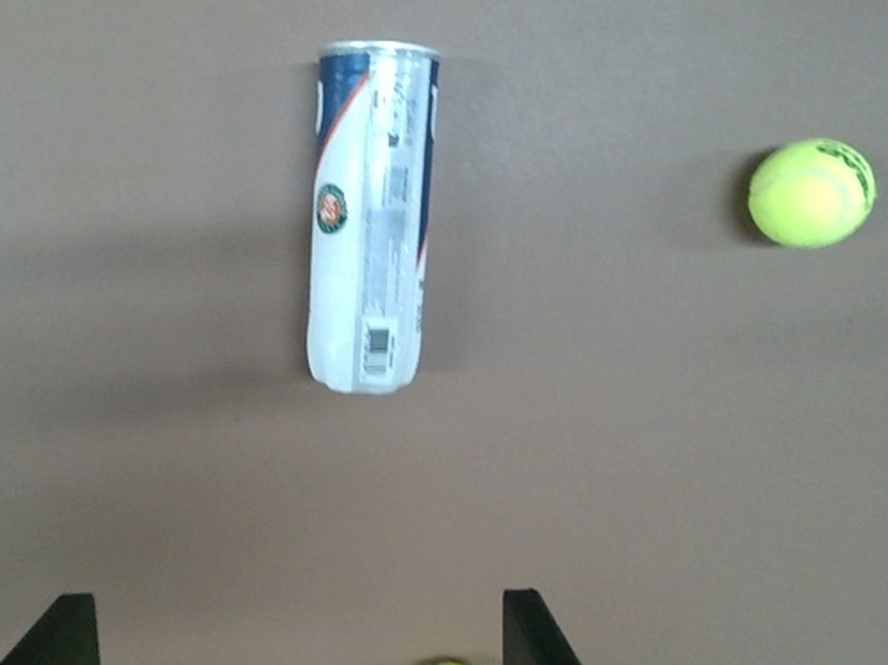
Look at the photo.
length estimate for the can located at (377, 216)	8 inches
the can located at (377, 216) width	3 inches
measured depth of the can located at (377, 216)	16 inches
